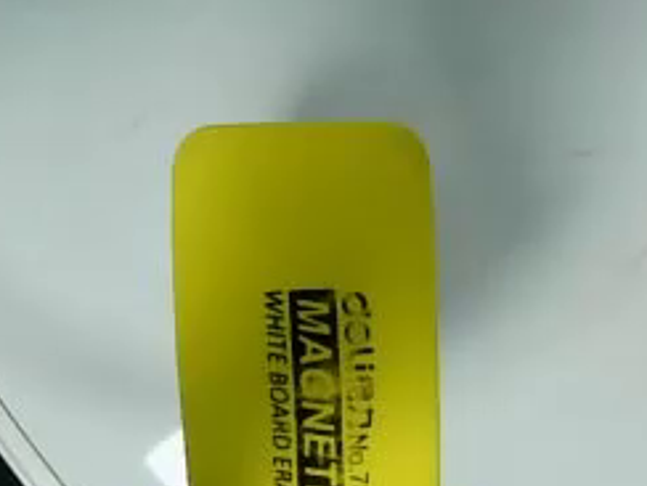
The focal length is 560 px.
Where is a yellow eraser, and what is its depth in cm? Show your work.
Location: (306, 256)
Endpoints: (182, 397), (437, 389)
Size in the image = √((437 - 182)² + (397 - 389)²) = 255 px
Real size ≈ 4.4 cm
Distance = focal length × real size / size in the image = 560 × 4.4 / 255 = 9.7 cm
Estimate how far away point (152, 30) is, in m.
0.199
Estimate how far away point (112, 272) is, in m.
0.202
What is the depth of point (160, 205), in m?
0.201
